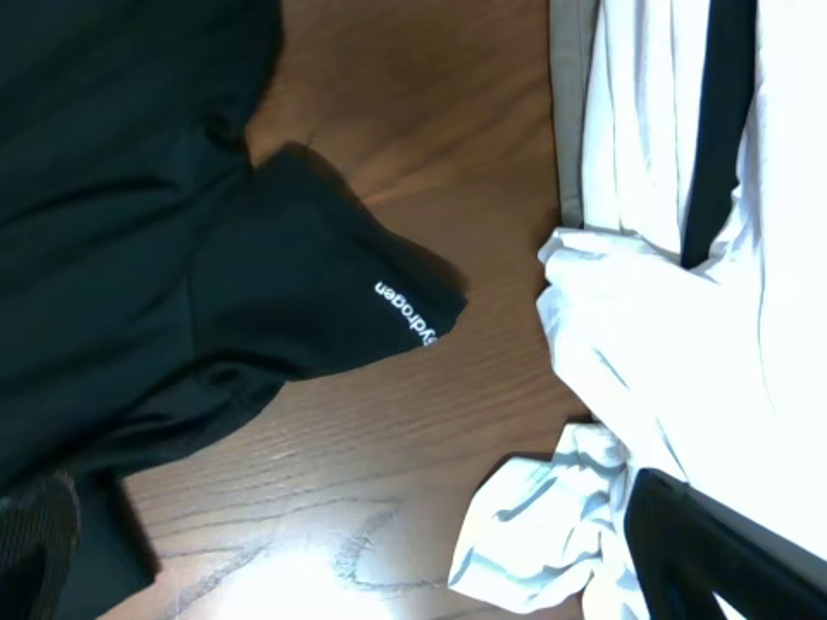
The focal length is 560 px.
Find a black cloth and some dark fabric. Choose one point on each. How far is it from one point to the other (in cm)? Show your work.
Black cloth: pixel (81, 285), depth ≈ 35.0 cm
Dark fabric: pixel (736, 66), depth ≈ 31.2 cm
Difference in the image plane ≈ 40.5 cm
Depth difference = 35.0 - 31.2 = 3.8 cm
Distance = √(difference in the image plane² + depth difference²) = √(40.5² + 3.8²) = 40.7 cm
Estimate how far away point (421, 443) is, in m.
0.337
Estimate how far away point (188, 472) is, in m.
0.341
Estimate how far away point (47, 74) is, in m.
0.358
